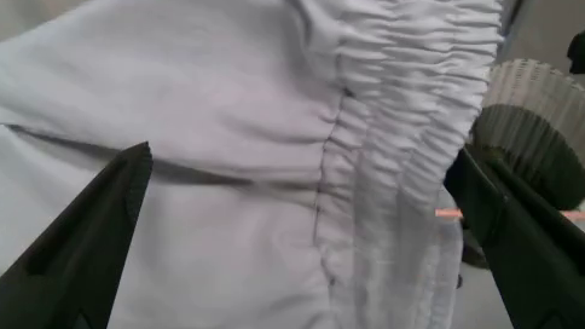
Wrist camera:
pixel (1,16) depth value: 87.2 centimeters
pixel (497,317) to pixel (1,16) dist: 148.8 centimeters
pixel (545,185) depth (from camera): 117.6 centimeters
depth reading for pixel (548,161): 116.0 centimeters
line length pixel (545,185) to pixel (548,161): 7.2 centimeters
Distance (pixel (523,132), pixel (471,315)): 55.8 centimeters
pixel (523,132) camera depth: 121.1 centimeters
